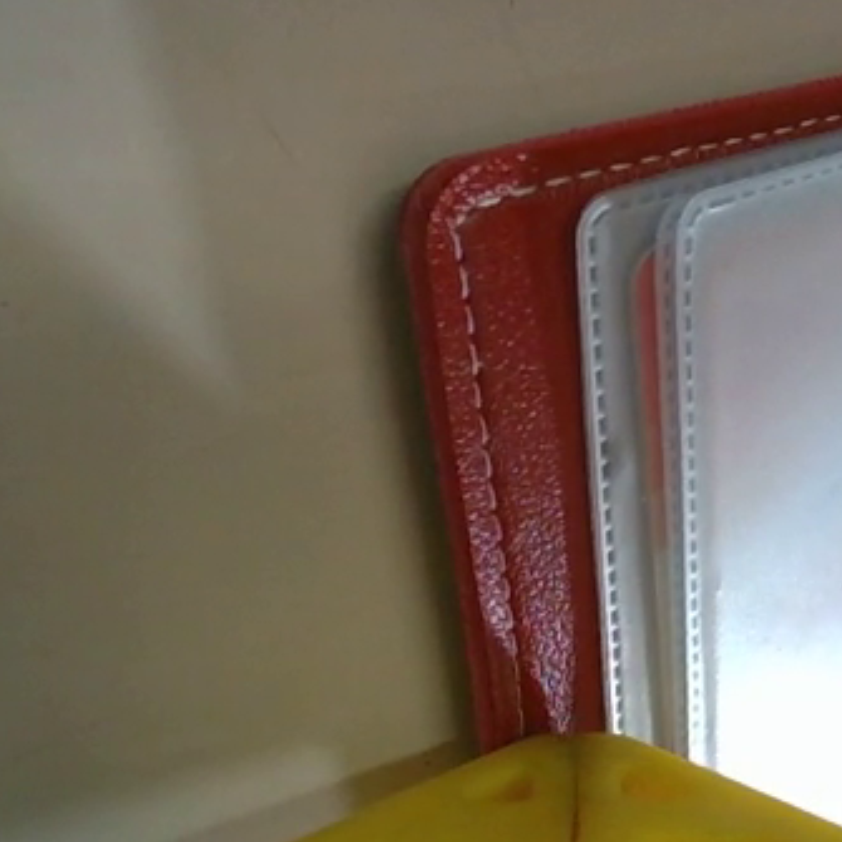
What's the spacing between the jaw tips and the red card holder at (491,217)?
1) 11.0 centimetres
2) 2.8 centimetres
3) 5.5 centimetres
4) 21.9 centimetres
3
